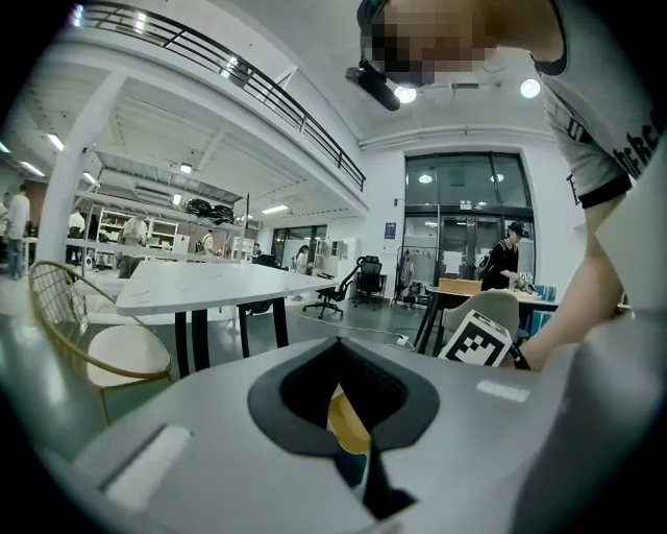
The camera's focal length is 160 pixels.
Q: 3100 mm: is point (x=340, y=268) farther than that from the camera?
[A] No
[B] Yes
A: B
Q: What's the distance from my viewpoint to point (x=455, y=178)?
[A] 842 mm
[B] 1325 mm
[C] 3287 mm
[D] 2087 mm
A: C
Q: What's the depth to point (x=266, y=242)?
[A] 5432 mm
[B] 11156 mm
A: A
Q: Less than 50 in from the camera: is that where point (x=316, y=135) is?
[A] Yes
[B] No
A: B
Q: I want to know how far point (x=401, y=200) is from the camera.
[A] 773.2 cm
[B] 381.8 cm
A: B
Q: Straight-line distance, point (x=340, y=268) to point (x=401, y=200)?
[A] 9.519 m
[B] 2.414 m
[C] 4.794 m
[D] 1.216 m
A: B
